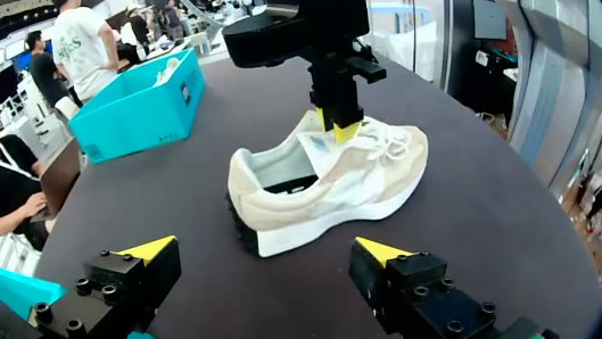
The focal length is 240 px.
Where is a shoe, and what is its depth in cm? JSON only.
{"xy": [384, 173], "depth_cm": 25.1}
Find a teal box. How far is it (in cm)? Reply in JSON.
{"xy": [135, 115], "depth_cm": 46.8}
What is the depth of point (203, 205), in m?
0.35
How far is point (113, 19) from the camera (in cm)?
422.6
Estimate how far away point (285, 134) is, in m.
0.46
